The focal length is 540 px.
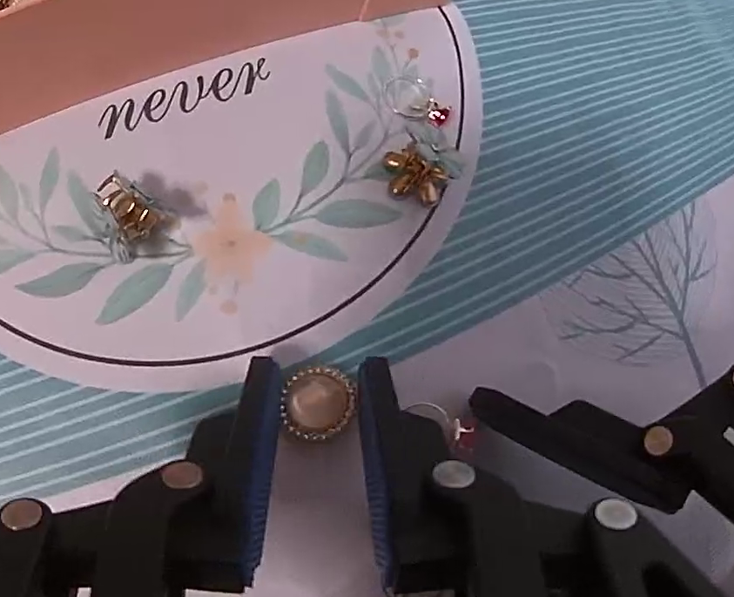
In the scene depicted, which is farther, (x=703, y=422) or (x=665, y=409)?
(x=665, y=409)

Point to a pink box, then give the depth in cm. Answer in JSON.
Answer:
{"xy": [197, 20], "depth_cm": 12.7}

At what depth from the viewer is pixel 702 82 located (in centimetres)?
20.6

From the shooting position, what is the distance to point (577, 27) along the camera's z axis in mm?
189

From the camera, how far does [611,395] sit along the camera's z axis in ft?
0.52

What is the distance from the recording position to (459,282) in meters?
0.15

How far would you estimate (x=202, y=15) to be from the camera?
0.12 metres

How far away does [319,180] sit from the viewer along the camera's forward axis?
0.485 feet

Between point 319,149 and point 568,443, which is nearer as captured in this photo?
point 568,443

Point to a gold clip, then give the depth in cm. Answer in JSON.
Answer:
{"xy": [129, 205], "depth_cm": 12.1}

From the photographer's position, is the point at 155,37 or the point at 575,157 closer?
the point at 155,37

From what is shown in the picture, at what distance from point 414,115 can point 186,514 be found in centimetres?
13.1

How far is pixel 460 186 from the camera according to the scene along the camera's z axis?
0.519 ft

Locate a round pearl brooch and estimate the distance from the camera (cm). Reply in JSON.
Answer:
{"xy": [319, 405], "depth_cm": 13.3}

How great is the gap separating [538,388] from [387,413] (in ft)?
0.21

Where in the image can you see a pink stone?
(458, 430)

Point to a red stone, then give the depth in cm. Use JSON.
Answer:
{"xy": [440, 114], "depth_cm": 15.8}

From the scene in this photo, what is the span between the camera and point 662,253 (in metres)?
0.17

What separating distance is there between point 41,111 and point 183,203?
5.3 centimetres

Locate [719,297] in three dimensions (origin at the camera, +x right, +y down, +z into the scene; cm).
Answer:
(13.9, 0.5, 17.8)

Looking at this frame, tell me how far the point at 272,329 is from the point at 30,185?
8.0cm

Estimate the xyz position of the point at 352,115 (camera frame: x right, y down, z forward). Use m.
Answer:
(-0.004, -0.055, 0.154)
